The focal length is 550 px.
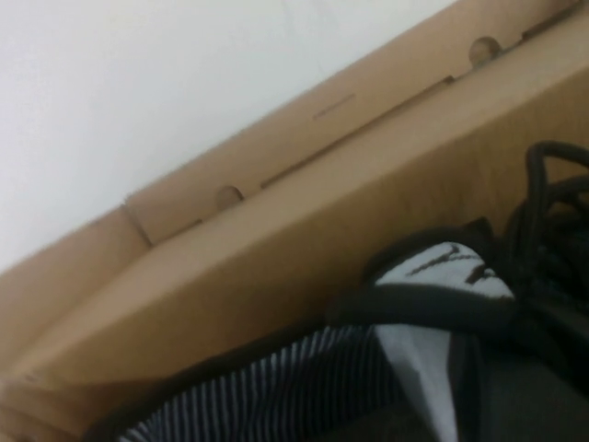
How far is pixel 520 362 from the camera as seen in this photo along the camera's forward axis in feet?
0.29

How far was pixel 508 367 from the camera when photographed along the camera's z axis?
0.283 ft

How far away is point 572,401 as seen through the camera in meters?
0.08

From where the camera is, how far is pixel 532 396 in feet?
0.26

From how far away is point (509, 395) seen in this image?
0.257 feet
